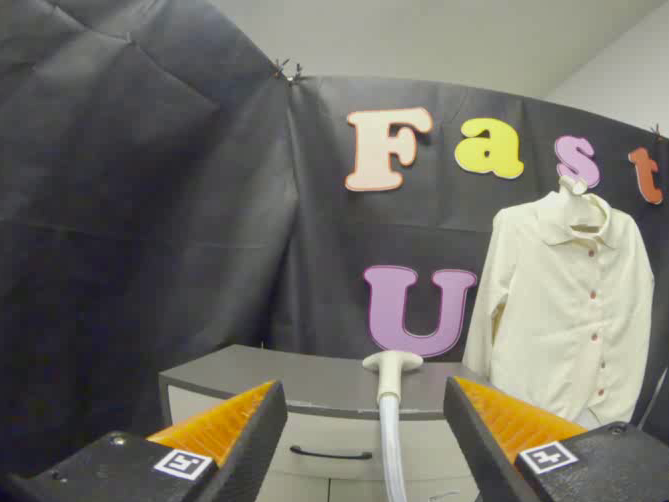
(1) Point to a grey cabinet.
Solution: (314, 382)
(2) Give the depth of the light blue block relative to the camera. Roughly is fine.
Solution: I don't see a light blue block.
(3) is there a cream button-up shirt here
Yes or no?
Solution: Yes.
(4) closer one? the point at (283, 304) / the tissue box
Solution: I don't see a tissue box.
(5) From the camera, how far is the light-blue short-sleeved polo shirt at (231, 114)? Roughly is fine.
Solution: This image doesn't seem to have a light-blue short-sleeved polo shirt in it.
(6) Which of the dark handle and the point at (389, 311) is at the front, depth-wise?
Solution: The dark handle.
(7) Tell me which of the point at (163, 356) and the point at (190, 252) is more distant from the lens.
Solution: The point at (190, 252).
